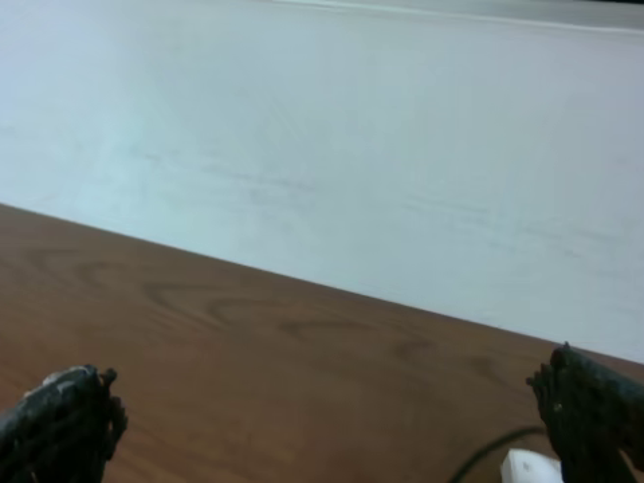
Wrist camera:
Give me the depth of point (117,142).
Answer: 24.5 inches
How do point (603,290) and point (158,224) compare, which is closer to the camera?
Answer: Point (603,290)
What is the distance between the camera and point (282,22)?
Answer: 19.4 inches
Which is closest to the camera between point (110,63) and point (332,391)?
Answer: Point (332,391)
